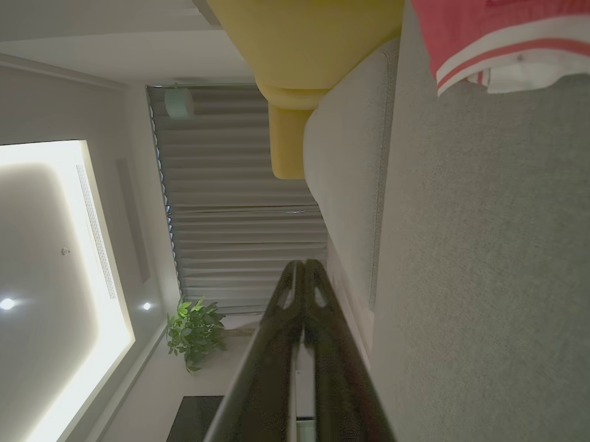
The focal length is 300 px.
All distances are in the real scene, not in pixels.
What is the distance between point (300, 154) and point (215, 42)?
118.8 cm

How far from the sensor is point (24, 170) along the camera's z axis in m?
2.247

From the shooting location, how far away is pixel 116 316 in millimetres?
3178

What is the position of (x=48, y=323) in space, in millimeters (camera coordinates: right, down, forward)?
(-2001, 828, 2383)

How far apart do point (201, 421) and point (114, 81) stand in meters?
3.282

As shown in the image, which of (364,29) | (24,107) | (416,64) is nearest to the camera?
(416,64)

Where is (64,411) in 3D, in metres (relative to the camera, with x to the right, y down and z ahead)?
(-1.967, 1.623, 2.419)

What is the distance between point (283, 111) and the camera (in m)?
2.643

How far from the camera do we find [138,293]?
352.8 cm

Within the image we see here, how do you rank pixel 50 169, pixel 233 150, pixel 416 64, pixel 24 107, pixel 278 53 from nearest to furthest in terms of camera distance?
pixel 416 64
pixel 278 53
pixel 24 107
pixel 50 169
pixel 233 150

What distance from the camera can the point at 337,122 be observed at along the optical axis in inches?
32.15

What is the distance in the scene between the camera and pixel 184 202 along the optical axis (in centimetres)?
369.7

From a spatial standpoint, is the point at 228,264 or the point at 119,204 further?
the point at 228,264

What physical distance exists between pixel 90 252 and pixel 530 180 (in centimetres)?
345.7

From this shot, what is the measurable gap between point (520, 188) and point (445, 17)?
9.7 cm

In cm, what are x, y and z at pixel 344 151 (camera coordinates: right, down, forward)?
(11.5, -16.1, 71.7)

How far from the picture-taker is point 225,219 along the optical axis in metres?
3.768

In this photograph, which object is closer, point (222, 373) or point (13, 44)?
point (13, 44)

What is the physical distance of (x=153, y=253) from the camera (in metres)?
3.813

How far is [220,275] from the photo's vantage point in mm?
3974

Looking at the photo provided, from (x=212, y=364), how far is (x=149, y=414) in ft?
2.510

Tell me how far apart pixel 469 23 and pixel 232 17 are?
21.97 inches

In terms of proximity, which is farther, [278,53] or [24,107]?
[24,107]
